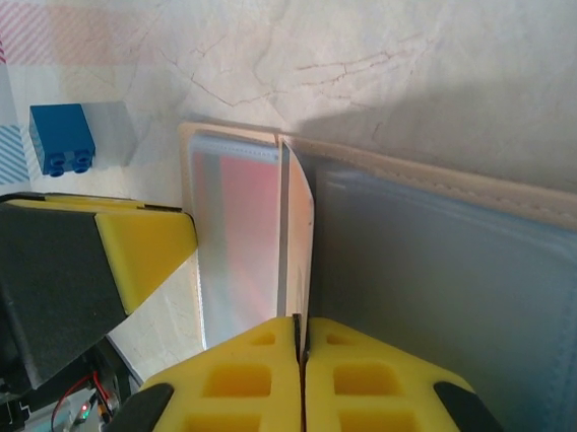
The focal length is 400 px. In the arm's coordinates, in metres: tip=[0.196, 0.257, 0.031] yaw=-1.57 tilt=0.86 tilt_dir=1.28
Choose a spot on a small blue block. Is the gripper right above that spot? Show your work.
Small blue block: at (62, 138)
Spot straight below the gripper: (363, 306)
Gap right in the picture ≈ -0.248 m
Gap up in the picture ≈ 0.030 m
Picture right, in the arm's axes = (cos(yaw), sin(yaw)) = (cos(-1.57), sin(-1.57)) = (0.001, -1.000)
Picture up, in the arm's axes = (-sin(yaw), cos(yaw)) = (1.000, 0.001)
Move = gap right × picture right + gap up × picture up = -0.248 × (0.001, -1.000) + 0.030 × (1.000, 0.001) = (0.030, 0.248) m
New position = tip + move = (0.196, 0.257) + (0.030, 0.248) = (0.226, 0.505) m
Distance to move = √(0.030² + 0.248²) = 0.250 m
Lined up (within 0.02 m)? 0.250 ≥ 0.02, so no
